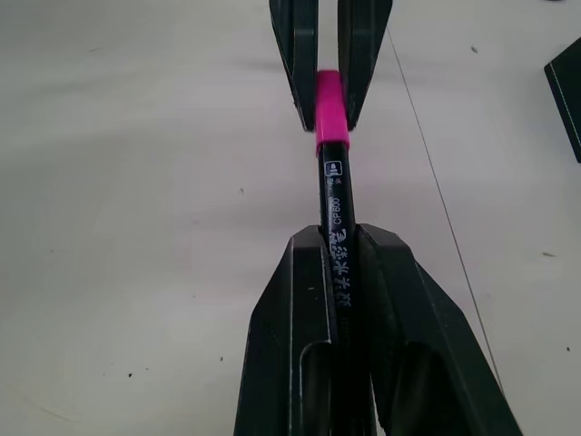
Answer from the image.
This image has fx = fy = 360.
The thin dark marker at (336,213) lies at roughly nine centimetres from the camera.
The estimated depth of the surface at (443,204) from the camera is twenty-six centimetres.
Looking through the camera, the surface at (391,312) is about six centimetres away.
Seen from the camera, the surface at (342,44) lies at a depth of twelve centimetres.
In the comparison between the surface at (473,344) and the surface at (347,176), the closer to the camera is the surface at (473,344).
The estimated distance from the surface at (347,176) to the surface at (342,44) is five centimetres.
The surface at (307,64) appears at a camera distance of eleven centimetres.
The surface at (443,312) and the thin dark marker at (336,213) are four centimetres apart.
